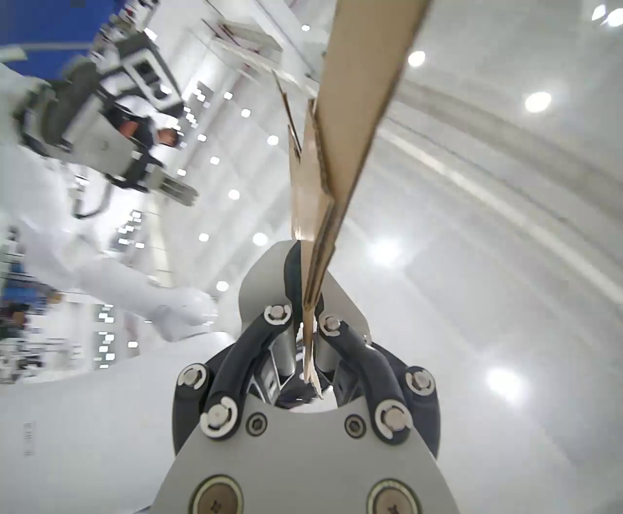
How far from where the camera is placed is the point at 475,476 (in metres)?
2.421

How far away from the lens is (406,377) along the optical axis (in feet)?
0.238

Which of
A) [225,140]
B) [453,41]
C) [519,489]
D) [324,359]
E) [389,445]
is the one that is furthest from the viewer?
[225,140]

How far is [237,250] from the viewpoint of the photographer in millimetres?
6234

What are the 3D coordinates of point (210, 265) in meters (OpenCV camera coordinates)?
(-2.673, 0.056, 6.623)

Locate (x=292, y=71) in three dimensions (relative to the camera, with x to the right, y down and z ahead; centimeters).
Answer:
(-28.0, -491.2, 577.7)

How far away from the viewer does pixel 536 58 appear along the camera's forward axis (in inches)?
93.88

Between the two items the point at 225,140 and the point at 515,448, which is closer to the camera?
the point at 515,448

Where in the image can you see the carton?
(350, 98)

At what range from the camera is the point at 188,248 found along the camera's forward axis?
709.9 centimetres

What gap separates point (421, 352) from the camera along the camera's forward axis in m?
3.506

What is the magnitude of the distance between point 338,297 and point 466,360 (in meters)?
3.964

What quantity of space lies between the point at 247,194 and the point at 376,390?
6.705 m

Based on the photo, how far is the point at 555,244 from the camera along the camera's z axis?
256.5 cm

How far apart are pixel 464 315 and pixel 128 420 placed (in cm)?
396.1

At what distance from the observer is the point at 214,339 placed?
48.1 centimetres

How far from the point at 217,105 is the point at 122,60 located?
8948 mm
